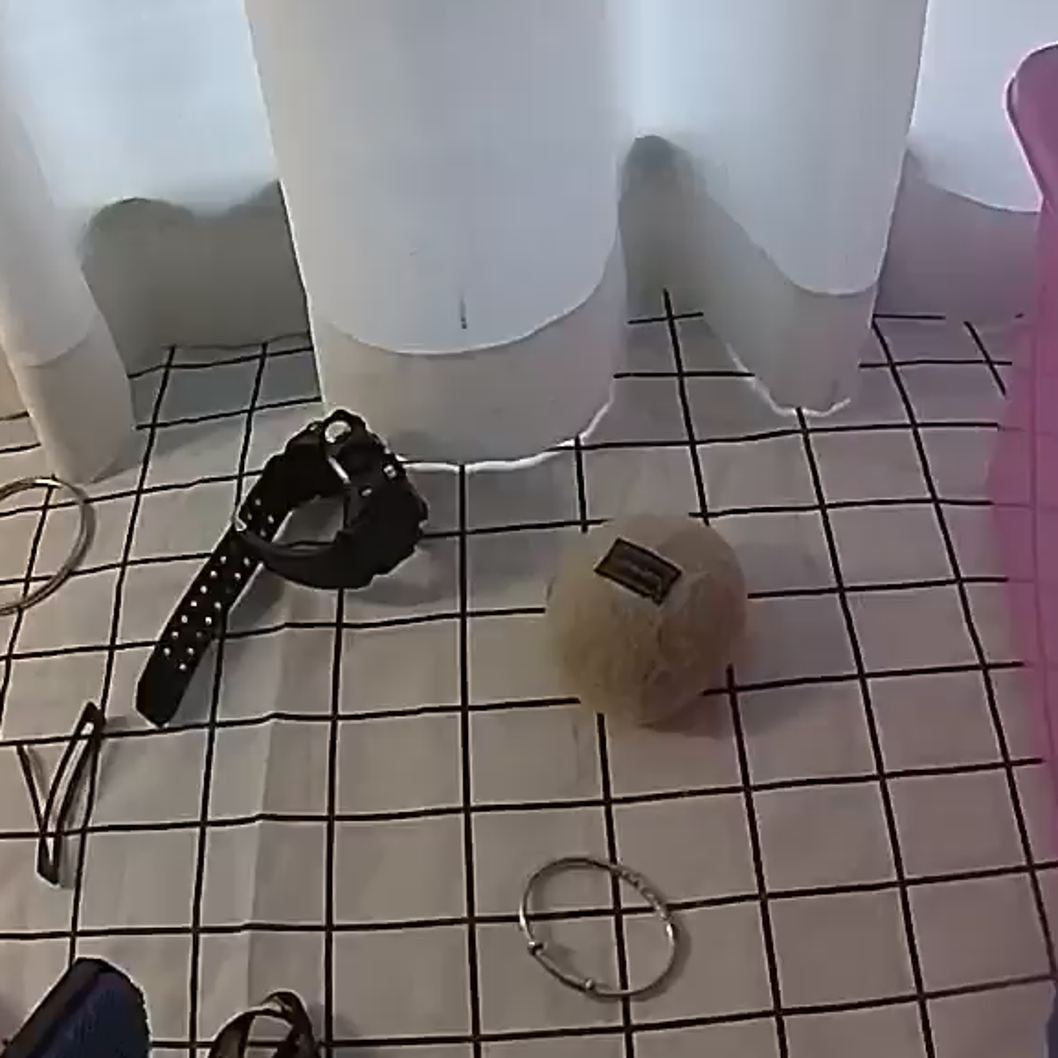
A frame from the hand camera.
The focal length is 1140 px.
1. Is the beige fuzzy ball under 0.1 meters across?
yes
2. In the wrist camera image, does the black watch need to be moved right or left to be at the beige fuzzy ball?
right
